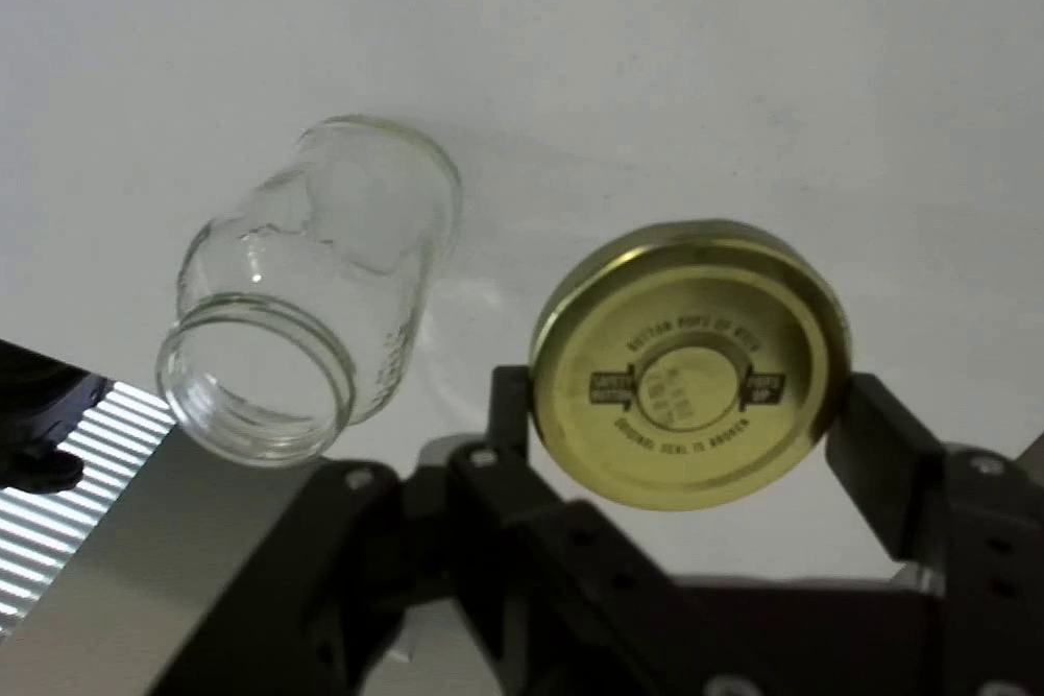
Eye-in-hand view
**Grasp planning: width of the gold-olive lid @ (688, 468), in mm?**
About 66mm, judging by the image.

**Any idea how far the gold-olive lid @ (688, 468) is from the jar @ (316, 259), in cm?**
Straight line: 14.4cm.

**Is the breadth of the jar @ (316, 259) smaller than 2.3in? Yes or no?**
no

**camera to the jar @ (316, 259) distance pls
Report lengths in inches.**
9.7in from the camera.

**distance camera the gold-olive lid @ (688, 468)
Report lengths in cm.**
Maybe 16.5cm.

